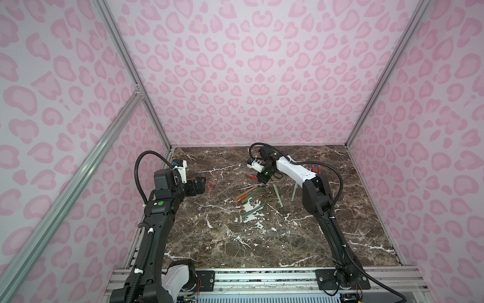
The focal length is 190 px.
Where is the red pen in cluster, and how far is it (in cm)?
(238, 201), 97.2 cm
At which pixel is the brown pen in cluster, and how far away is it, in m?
(256, 187), 1.023 m
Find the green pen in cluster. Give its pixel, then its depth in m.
(251, 194), 0.995 m
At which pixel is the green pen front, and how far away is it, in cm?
(263, 204), 96.0 cm
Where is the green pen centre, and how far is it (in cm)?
(275, 186), 102.5 cm
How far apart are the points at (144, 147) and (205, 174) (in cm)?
35.3
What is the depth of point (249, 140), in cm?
123.8
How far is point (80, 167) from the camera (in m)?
0.627
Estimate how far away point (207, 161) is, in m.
1.154
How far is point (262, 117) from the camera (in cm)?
111.0
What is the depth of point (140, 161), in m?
0.562
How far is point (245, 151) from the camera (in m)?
1.204
